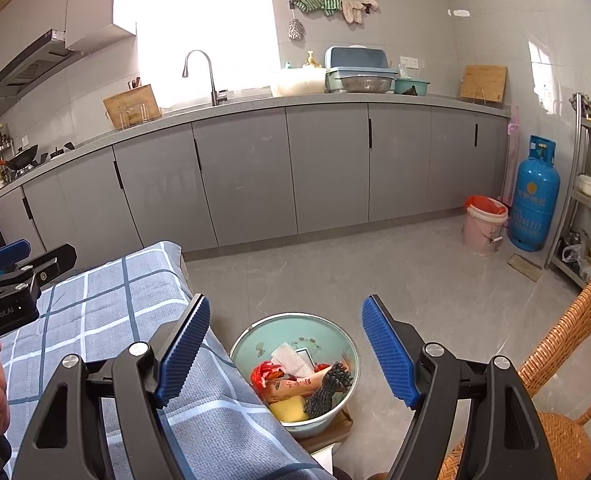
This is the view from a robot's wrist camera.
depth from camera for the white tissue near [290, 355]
about 47.2 cm
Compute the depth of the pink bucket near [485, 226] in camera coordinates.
about 105.4 cm
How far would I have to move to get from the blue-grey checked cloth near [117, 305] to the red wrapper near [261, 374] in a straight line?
about 28.3 cm
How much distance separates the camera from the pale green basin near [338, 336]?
about 43.6 cm
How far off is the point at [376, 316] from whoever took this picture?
about 10.2 cm
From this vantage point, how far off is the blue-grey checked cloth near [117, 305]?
about 36.6 cm
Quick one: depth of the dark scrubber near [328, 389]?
about 35.9 cm
